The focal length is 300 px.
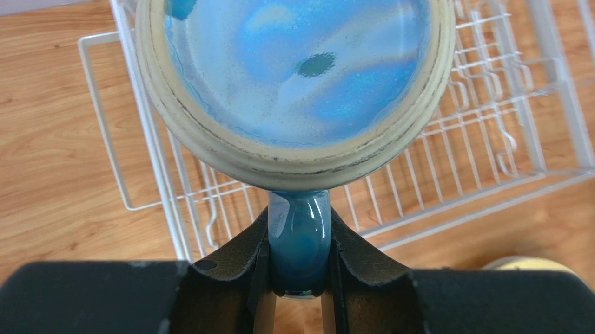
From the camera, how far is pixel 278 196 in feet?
0.290

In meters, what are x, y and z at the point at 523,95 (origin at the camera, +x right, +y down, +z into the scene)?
(0.310, -0.104, 0.418)

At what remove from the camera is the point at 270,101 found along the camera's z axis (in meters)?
0.075

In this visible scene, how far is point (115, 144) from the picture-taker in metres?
0.340

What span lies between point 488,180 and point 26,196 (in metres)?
0.557

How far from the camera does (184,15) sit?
7.6 centimetres

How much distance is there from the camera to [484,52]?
406 mm

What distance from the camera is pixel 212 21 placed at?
77 mm

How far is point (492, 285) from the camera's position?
3.2 centimetres

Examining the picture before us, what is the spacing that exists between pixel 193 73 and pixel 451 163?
0.389 m

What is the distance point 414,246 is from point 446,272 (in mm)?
384

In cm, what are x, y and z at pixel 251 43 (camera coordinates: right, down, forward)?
(-1.3, -3.2, 7.6)

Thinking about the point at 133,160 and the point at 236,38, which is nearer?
the point at 236,38

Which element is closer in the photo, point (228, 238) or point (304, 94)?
point (304, 94)

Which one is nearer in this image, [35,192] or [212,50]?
[212,50]

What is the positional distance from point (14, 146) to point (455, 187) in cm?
52.2

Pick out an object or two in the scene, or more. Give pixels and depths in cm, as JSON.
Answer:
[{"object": "blue mug", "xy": [294, 76], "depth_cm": 7.5}]

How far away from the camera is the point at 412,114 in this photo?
7.2cm
